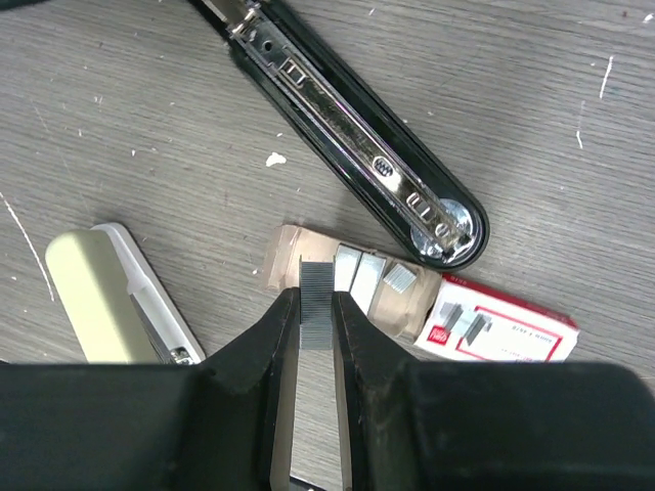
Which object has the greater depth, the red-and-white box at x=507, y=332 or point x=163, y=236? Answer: Point x=163, y=236, by depth.
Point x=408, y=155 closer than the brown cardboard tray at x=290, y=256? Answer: yes
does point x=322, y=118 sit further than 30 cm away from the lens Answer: no
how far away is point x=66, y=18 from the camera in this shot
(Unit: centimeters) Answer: Roughly 21.2 cm from the viewpoint.
